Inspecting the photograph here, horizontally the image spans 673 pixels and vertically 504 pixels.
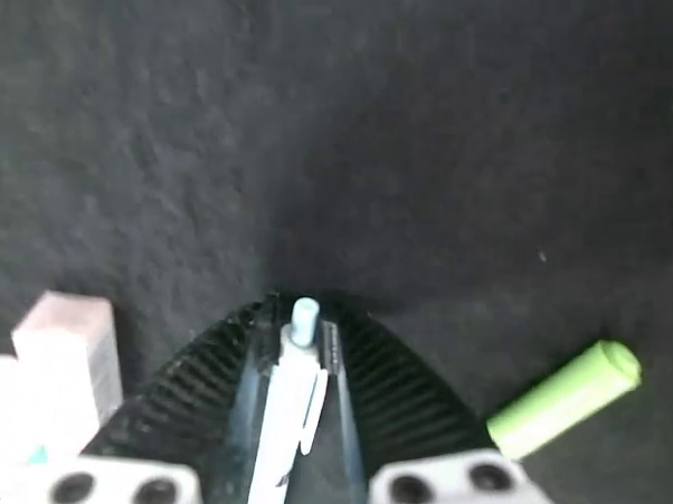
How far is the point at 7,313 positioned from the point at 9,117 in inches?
2.33

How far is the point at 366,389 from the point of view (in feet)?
0.323

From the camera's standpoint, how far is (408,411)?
0.093 meters

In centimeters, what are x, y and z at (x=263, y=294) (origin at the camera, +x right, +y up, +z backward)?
(-1.8, -1.0, -12.3)

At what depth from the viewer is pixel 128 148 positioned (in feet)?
0.332

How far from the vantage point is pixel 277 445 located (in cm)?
13.5

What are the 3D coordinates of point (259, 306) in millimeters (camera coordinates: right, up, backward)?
(-18, -13, -120)

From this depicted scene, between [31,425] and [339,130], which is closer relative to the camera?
[339,130]

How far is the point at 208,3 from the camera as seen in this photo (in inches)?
3.29

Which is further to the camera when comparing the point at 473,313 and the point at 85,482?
the point at 473,313

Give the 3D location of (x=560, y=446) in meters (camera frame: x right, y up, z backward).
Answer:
(0.065, -0.057, -0.152)

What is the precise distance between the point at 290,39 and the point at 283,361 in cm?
7.0

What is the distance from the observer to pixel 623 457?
153mm

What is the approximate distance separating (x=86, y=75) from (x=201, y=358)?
2.31 inches

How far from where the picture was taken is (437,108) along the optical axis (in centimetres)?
9.3

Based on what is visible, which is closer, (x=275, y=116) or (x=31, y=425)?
(x=275, y=116)

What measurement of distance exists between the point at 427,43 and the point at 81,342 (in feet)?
0.320

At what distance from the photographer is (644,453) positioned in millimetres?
151

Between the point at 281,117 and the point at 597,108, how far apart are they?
5.7 cm

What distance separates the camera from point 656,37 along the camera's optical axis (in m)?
0.083

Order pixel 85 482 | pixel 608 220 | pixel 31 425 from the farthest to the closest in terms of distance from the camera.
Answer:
pixel 31 425, pixel 608 220, pixel 85 482

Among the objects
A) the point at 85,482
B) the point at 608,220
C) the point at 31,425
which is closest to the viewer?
the point at 85,482

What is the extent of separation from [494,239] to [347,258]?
3.2cm
